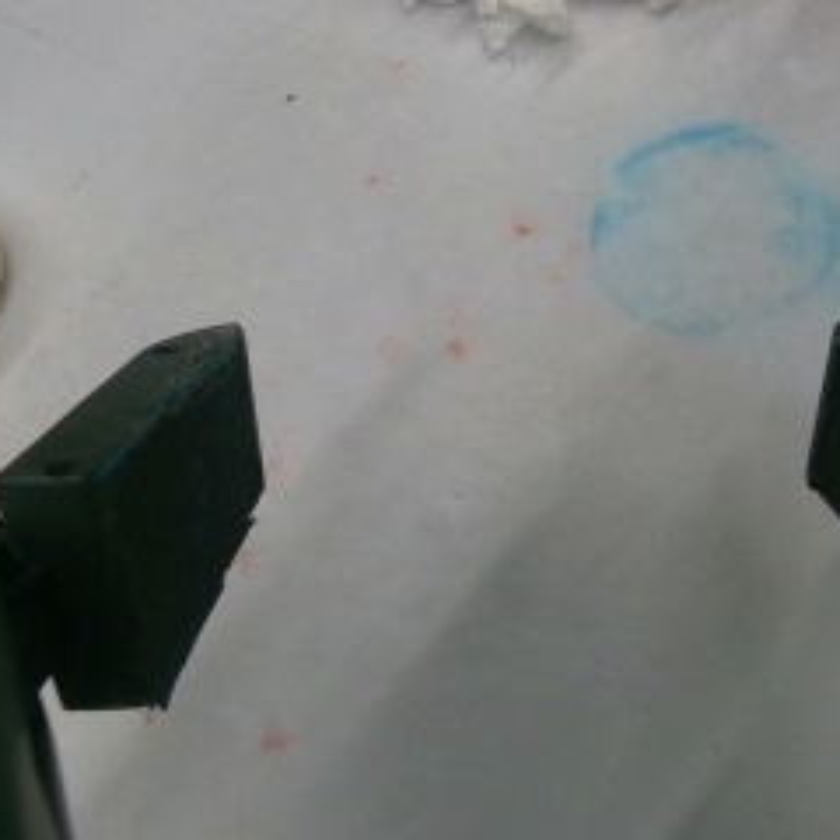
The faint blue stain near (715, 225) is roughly 4.5 cm across.
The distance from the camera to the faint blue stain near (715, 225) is 14.3 cm.
